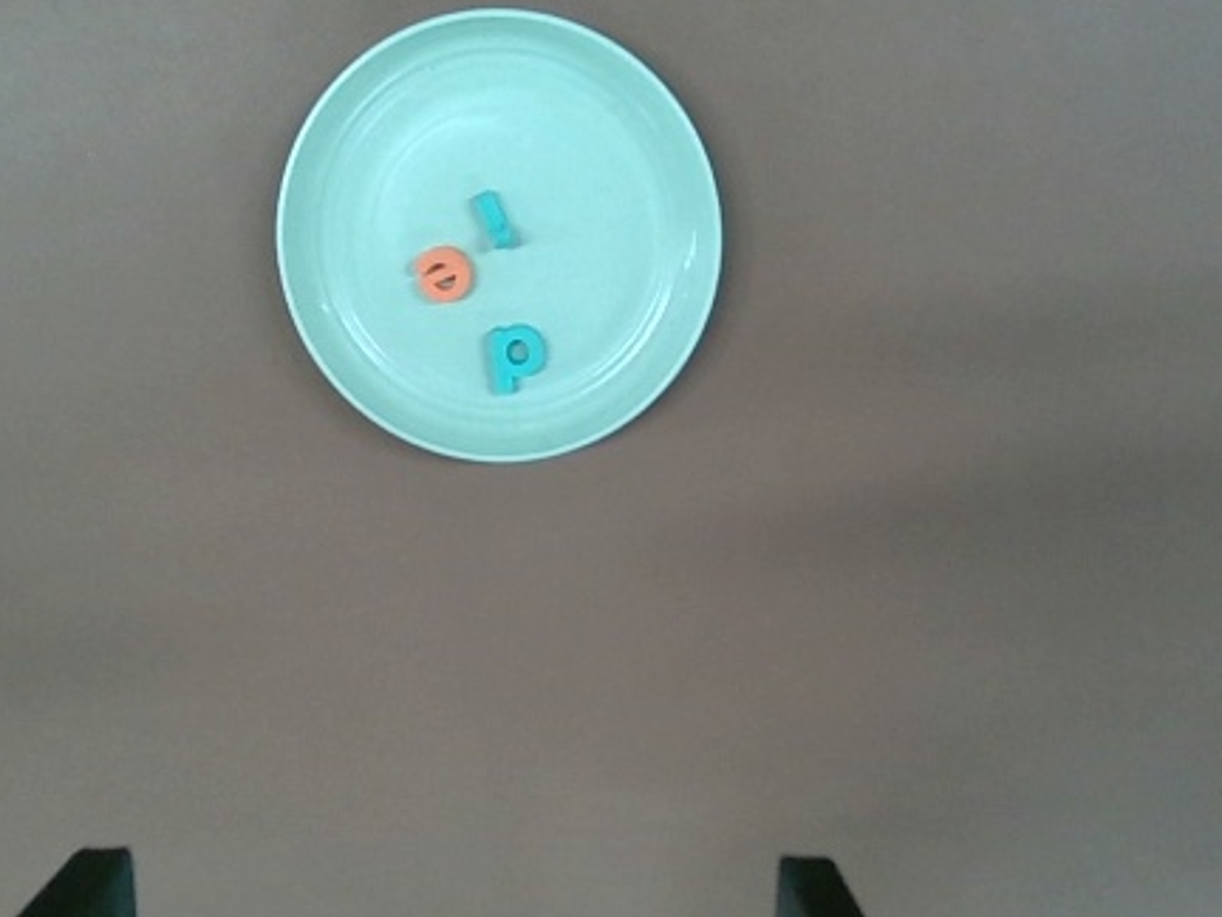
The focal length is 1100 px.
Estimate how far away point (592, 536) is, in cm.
55.7
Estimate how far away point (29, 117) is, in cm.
49.9
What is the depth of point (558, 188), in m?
0.50
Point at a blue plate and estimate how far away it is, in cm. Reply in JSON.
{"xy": [521, 108], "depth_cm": 49.1}
